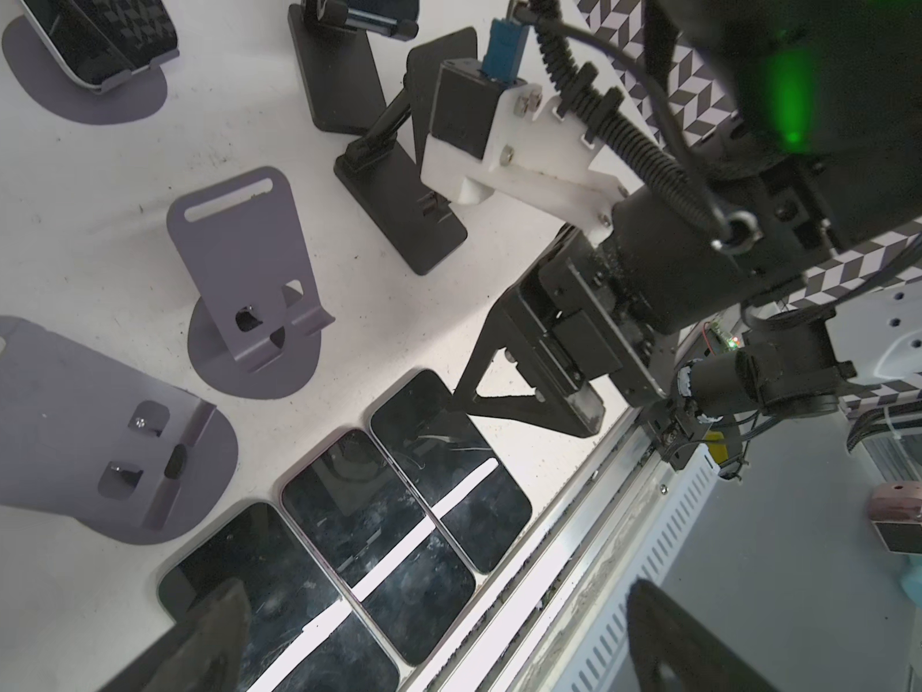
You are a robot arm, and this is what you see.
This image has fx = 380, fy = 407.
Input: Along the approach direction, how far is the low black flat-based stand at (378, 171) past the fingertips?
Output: 32.2 centimetres
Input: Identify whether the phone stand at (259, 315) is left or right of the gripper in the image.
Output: Left
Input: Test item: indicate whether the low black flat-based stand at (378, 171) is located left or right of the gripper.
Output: Left
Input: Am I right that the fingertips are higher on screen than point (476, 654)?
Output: Yes
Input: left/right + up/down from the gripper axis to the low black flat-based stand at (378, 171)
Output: Left 3.8 centimetres, up 8.1 centimetres
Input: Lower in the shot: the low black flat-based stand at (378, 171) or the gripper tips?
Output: The gripper tips
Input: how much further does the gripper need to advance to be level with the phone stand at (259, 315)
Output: 14.2 centimetres
